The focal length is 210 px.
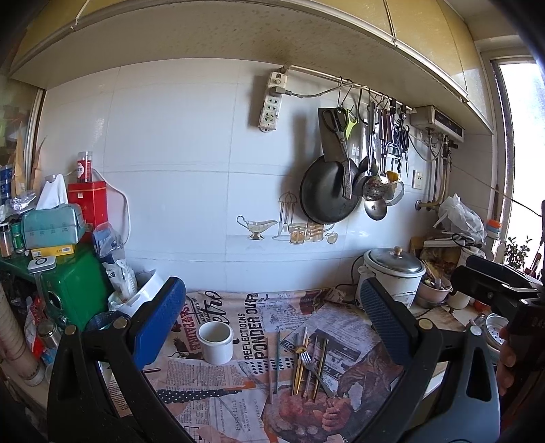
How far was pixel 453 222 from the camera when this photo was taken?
0.648m

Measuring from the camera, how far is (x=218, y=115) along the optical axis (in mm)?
571

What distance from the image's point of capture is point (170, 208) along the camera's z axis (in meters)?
0.601

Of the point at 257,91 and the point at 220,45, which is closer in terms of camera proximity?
the point at 220,45

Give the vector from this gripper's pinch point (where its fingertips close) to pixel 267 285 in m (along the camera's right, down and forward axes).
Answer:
(-0.021, 0.204, 0.610)

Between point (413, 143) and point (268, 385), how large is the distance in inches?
41.67

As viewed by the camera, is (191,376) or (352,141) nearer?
(191,376)

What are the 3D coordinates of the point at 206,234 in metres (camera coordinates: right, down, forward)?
(-0.214, 0.048, 0.649)

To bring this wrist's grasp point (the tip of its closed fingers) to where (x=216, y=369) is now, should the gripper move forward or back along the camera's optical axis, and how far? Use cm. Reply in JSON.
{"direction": "forward", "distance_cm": 28.6}

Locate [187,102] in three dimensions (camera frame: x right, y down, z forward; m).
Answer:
(-0.264, -0.361, 0.537)

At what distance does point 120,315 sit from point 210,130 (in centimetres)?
60.8

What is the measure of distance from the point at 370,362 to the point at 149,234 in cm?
78.7

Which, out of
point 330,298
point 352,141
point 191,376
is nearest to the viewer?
point 191,376

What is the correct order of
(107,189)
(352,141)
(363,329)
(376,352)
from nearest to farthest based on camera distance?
1. (376,352)
2. (107,189)
3. (363,329)
4. (352,141)

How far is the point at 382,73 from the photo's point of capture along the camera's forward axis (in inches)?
19.23

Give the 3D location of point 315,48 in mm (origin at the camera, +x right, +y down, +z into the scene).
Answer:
(121, -484, 439)

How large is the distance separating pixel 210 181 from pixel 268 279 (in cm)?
39.4

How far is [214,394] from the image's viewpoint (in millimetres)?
339

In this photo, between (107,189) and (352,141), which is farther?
(352,141)

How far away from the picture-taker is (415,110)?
24.41 inches

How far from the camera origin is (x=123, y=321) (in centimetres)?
6.5

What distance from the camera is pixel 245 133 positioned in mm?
604

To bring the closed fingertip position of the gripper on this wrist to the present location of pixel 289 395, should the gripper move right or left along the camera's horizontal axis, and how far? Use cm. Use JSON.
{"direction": "right", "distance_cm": 3.7}

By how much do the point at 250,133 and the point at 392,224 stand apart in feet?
2.295

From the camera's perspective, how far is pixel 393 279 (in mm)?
593

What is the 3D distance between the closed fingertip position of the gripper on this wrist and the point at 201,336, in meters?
0.434

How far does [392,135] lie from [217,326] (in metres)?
0.818
